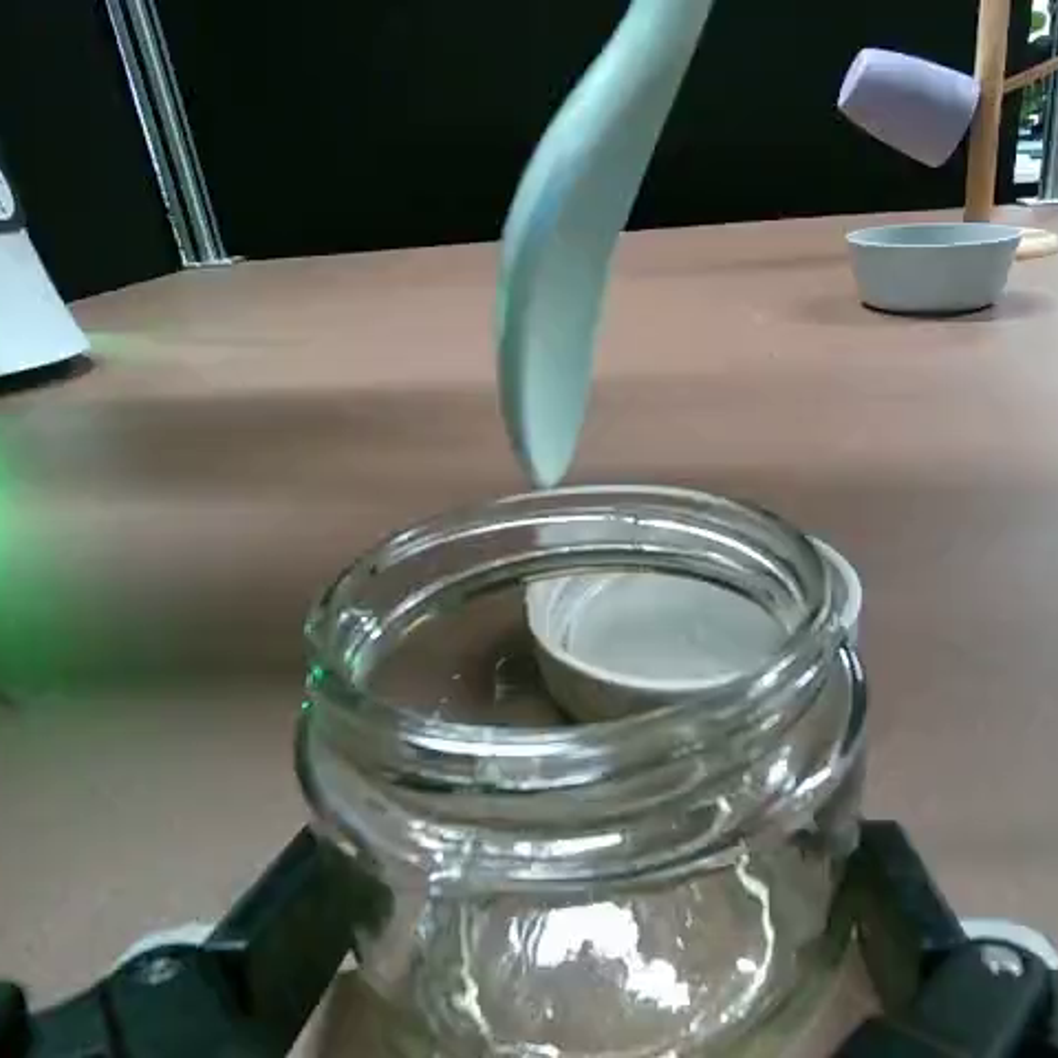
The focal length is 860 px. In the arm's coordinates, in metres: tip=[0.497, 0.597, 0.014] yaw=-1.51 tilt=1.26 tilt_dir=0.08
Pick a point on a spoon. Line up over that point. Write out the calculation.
Spoon: at (578, 188)
Going straight down, the gripper lands at: (616, 878)
Offset right in the image ≈ -0.002 m
Offset up in the image ≈ 0.072 m
Image right, in the arm's axes = (cos(yaw), sin(yaw)) = (cos(-1.51), sin(-1.51)) = (0.061, -0.998)
Image up, in the arm's axes = (-sin(yaw), cos(yaw)) = (0.998, 0.061)
Move = offset right · image right + offset up · image up = -0.002 · (0.061, -0.998) + 0.072 · (0.998, 0.061) = (0.072, 0.006) m
Goal = tip + move = (0.497, 0.597) + (0.072, 0.006) = (0.569, 0.603) m
Length of the move = √(0.072² + 0.006²) = 0.072 m
Lined up before moving (within 0.02 m)? 0.072 ≥ 0.02, so no
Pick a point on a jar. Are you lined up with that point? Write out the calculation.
Jar: at (613, 887)
Going straight down, the gripper lands at: (616, 878)
Offset right in the image ≈ 0.004 m
Offset up in the image ≈ -0.034 m
Image right, in the arm's axes = (cos(yaw), sin(yaw)) = (cos(-1.51), sin(-1.51)) = (0.061, -0.998)
Image up, in the arm's axes = (-sin(yaw), cos(yaw)) = (0.998, 0.061)
Move = offset right · image right + offset up · image up = 0.004 · (0.061, -0.998) + (-0.034) · (0.998, 0.061) = (-0.034, -0.006) m
Goal = tip + move = (0.497, 0.597) + (-0.034, -0.006) = (0.463, 0.591) m
Length of the move = √((-0.034)² + (-0.006)²) = 0.035 m
Lined up (within 0.02 m)? 0.035 ≥ 0.02, so no
